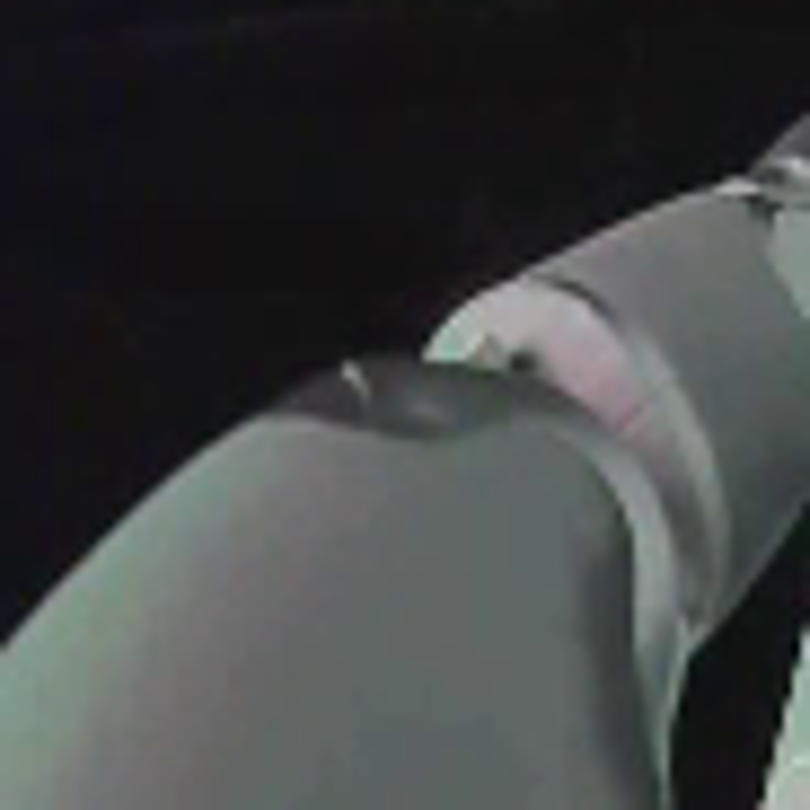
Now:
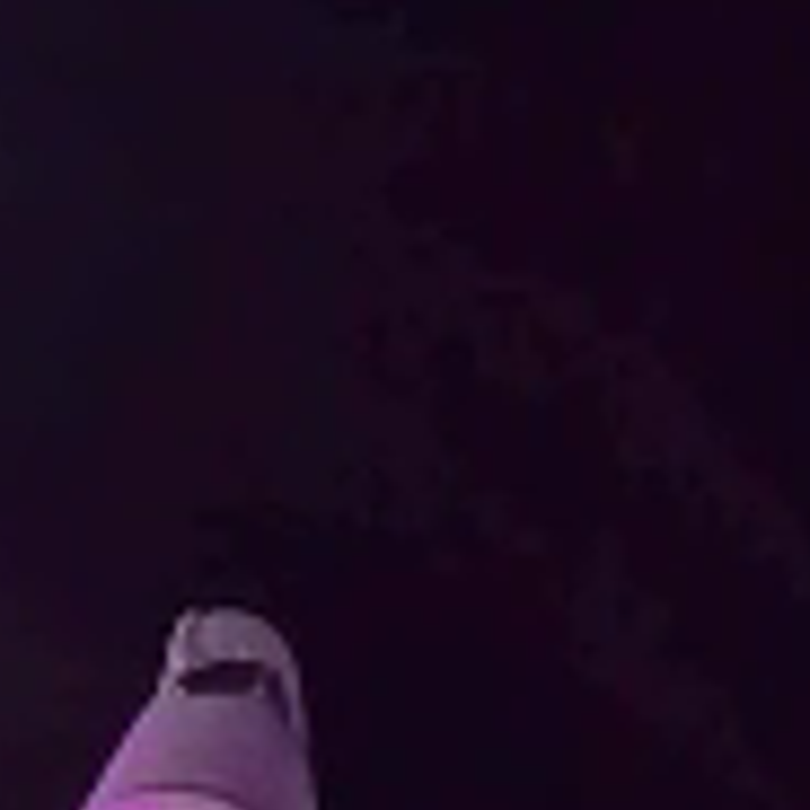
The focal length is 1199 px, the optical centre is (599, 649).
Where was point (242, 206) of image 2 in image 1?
out of view
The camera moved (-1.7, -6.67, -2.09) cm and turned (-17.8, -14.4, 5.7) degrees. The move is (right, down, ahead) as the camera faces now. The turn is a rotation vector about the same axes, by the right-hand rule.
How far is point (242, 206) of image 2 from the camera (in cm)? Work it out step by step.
In image 1: out of view, so can't triangulate
Estimated depth ≈ 85.1 cm
